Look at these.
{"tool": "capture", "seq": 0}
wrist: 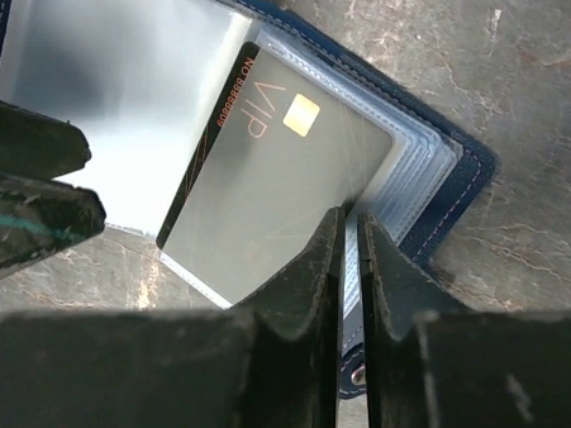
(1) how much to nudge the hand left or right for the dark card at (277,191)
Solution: 24 millimeters to the left
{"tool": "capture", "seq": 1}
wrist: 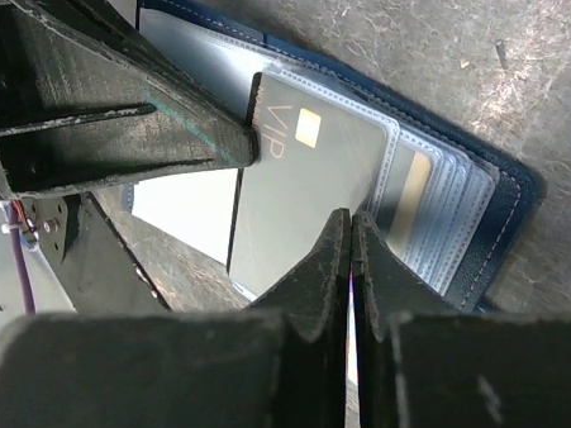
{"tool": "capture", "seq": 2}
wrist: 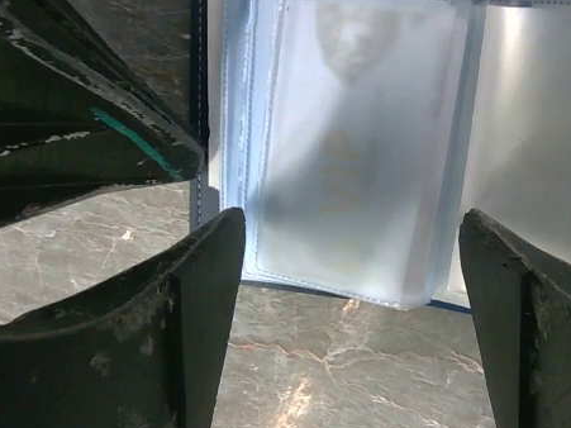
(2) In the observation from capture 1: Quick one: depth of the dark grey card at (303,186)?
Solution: 166 millimeters
